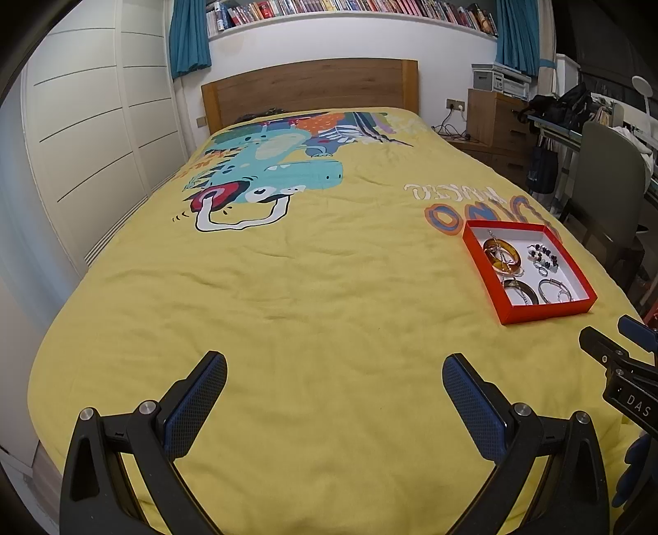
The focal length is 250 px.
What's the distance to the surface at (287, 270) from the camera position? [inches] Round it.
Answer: It's 15 in away.
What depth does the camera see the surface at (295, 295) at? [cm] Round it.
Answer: The surface at (295, 295) sits about 35 cm away.
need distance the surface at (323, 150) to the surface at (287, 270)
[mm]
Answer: Looks like 726 mm.
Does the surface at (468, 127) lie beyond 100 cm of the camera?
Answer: yes
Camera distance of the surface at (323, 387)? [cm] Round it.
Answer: 25 cm from the camera.
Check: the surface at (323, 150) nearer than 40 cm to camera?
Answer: no
